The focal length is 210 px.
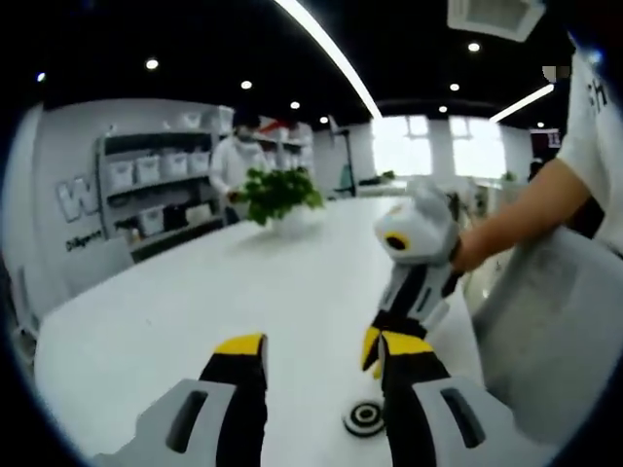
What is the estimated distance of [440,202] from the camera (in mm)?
163

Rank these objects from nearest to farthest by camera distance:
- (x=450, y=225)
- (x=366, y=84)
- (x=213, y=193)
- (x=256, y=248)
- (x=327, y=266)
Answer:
(x=450, y=225) < (x=327, y=266) < (x=256, y=248) < (x=213, y=193) < (x=366, y=84)

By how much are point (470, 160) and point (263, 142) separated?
4475 millimetres

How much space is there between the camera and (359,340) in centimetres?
27.2

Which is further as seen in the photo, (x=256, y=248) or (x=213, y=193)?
(x=213, y=193)

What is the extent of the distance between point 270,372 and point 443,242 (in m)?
0.253

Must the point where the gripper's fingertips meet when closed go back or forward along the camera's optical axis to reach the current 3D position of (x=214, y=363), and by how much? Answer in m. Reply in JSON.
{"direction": "back", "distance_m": 0.043}

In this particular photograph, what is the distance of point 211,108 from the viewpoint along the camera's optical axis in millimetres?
2423

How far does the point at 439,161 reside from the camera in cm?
397.8

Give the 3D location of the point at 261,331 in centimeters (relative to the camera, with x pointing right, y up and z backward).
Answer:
(-9.3, -15.3, -31.2)

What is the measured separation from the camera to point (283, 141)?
10.810 ft

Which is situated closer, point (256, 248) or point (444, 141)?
point (256, 248)

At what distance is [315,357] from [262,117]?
4114mm

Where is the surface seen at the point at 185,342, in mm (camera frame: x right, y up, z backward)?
(-229, -180, -273)

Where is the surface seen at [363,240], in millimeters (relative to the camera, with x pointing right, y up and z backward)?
(157, -5, -700)

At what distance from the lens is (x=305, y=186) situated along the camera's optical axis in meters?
0.768

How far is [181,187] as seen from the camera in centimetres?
225.1

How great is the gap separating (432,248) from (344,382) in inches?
7.14

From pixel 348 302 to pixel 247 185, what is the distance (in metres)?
0.637

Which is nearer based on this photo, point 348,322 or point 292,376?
point 292,376

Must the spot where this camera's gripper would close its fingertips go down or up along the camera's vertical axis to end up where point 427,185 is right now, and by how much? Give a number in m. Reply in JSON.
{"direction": "up", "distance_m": 0.108}

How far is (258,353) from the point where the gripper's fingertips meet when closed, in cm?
4.4

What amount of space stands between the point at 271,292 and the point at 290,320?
116 millimetres

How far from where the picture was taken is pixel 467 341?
0.699 feet

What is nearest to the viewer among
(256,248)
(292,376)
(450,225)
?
(450,225)

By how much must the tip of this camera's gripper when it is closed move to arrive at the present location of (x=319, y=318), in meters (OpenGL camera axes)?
(0.000, -0.076, -0.218)

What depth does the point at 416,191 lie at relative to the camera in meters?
0.174
